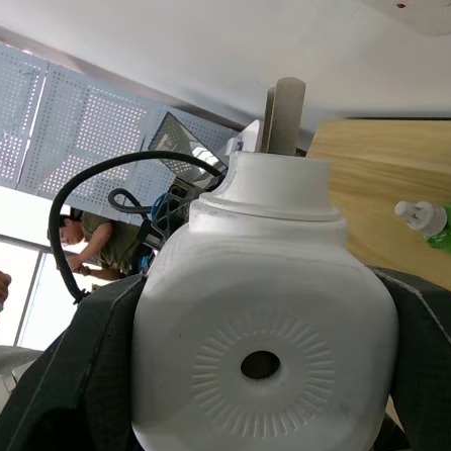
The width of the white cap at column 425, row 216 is 3 centimetres.
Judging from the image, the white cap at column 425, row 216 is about 5 centimetres long.
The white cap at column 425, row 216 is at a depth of 34 centimetres.
